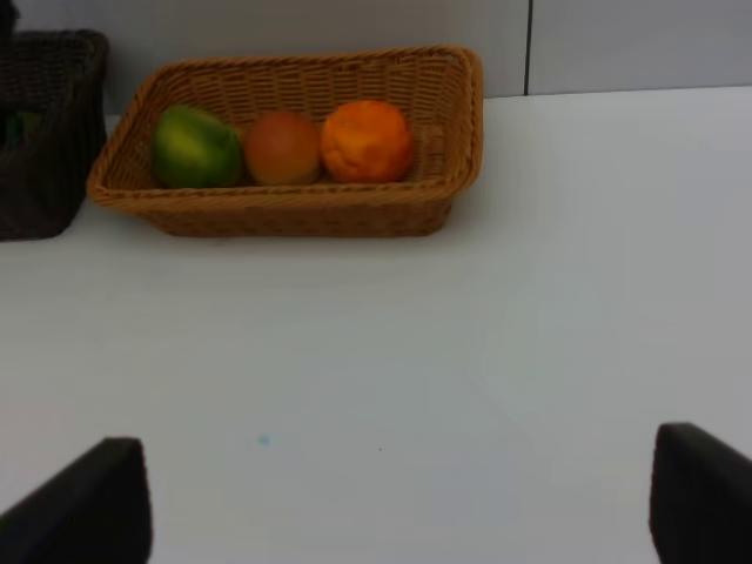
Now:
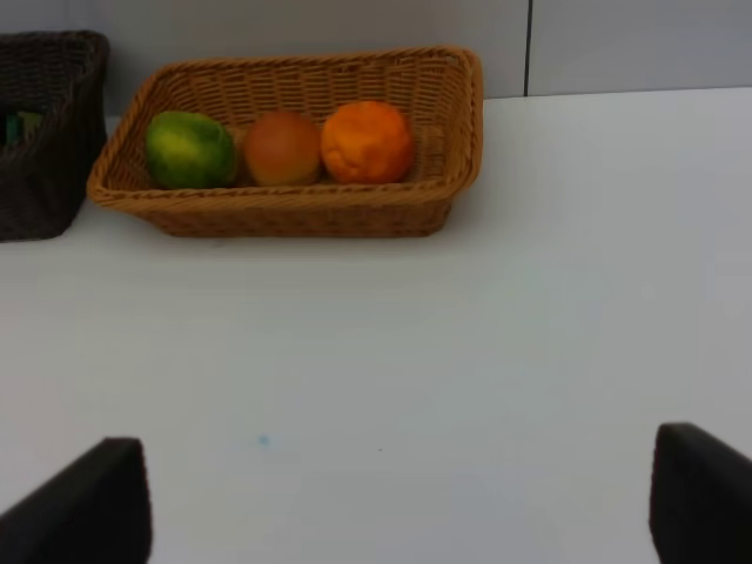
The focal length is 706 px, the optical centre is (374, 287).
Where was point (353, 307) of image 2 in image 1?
[353, 306]
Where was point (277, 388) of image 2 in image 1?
[278, 388]
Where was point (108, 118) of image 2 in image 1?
[108, 117]
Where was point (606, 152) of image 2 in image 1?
[607, 151]
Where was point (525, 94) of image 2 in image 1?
[526, 93]
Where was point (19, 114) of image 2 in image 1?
[18, 114]
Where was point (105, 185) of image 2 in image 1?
[104, 184]
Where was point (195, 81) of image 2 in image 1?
[195, 80]
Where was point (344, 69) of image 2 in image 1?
[344, 68]
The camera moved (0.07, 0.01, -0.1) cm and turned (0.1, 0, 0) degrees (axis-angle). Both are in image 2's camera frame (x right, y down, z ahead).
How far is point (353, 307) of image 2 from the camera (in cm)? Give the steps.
Same point in image 1: (353, 306)
Lens distortion: small
Without the rotation = (353, 306) rotated by (-0.1, 0, 0) degrees = (353, 307)
Parallax in x = 353 − 353 = 0 px, too small to triangulate
Depth ≈ 50.8 cm
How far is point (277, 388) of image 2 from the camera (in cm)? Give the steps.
Same point in image 1: (278, 388)
Lens distortion: small
Without the rotation = (278, 388) rotated by (-0.1, 0, 0) degrees = (278, 389)
Parallax in x = 278 − 277 = 1 px, too small to triangulate
Depth ≈ 46.5 cm
